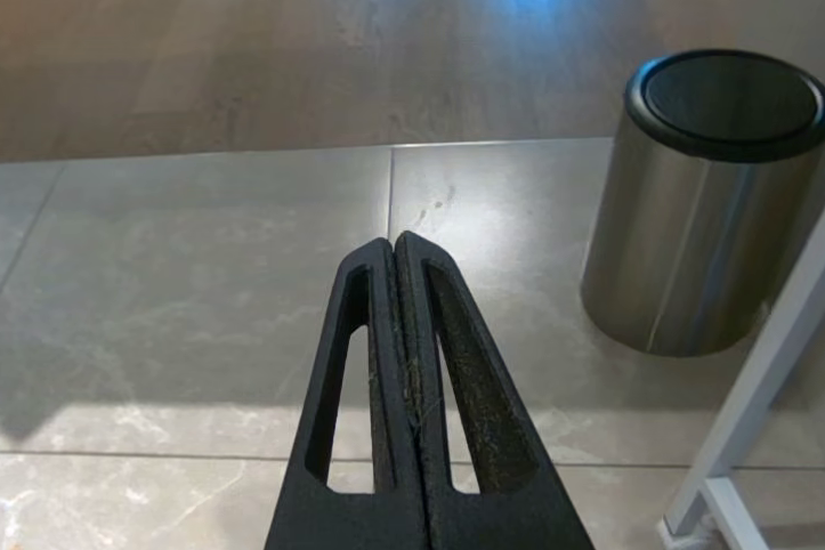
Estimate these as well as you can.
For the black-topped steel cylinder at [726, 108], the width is 20.5 centimetres.
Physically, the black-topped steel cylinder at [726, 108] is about 35.9 centimetres in length.
